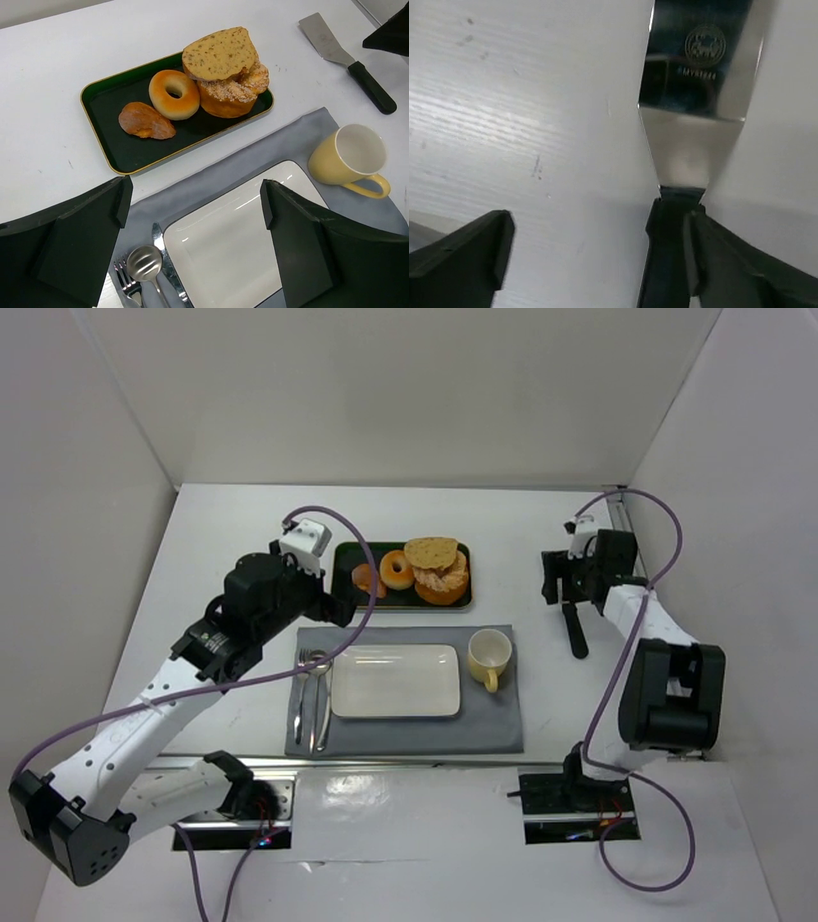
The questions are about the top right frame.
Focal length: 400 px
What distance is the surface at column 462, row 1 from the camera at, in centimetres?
The camera is 23.2 cm from the surface at column 462, row 1.
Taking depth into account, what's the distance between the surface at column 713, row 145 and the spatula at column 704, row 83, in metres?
I get 0.035 m.
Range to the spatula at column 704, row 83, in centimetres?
The spatula at column 704, row 83 sits about 22.3 cm away.
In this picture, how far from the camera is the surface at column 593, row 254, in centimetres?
Depth: 23.2 cm.
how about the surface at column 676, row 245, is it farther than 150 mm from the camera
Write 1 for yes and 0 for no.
1
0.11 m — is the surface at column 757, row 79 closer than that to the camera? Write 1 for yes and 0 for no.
0
